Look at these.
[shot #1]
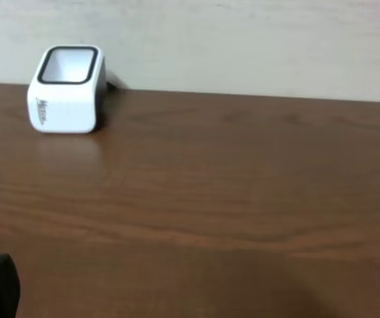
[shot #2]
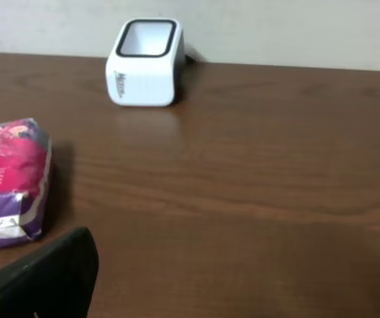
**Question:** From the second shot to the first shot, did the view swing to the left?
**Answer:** no

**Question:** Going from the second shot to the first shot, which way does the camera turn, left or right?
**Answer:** right

